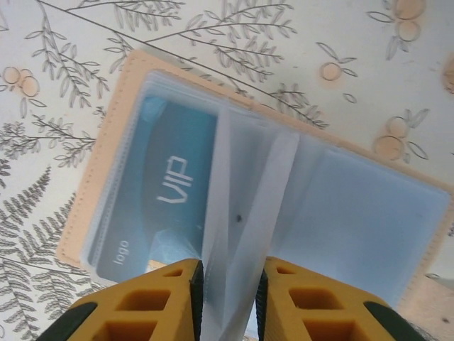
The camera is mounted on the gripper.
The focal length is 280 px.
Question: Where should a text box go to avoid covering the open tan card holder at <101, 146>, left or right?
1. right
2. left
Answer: 1

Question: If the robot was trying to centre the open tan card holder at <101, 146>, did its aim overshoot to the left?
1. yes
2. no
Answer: 2

